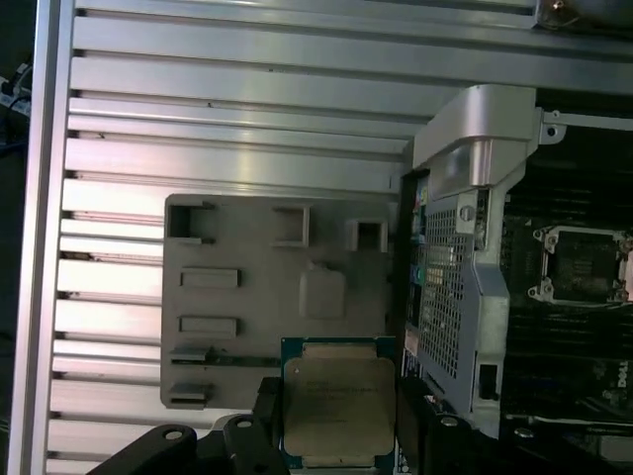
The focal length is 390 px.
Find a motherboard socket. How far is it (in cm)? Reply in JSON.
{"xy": [584, 263], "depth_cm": 37.1}
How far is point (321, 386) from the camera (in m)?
0.15
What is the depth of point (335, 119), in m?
0.39
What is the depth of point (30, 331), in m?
0.38
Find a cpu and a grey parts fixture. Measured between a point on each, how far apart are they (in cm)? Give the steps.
Cpu: at (339, 402), depth ≈ 14.9 cm
Grey parts fixture: at (257, 297), depth ≈ 37.9 cm
Gap across the image ≈ 6.5 cm
Depth gap = 37.9 − 14.9 = 23.0 cm
Distance = √(gap across the image² + depth gap²) = √(6.5² + 23.0²) = 23.9 cm
